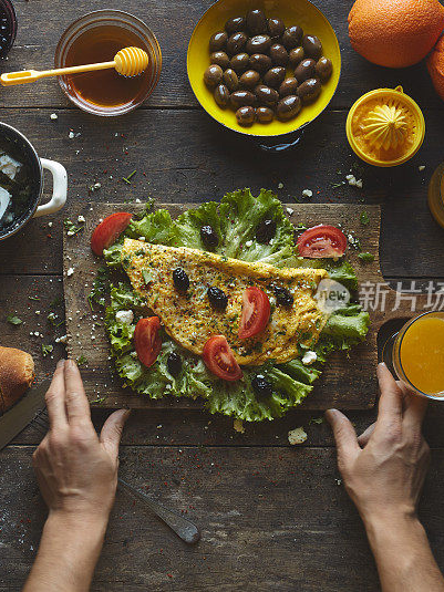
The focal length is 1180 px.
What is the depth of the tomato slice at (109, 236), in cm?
110.6
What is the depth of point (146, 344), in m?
1.09
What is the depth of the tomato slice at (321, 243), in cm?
110.6
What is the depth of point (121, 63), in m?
1.09
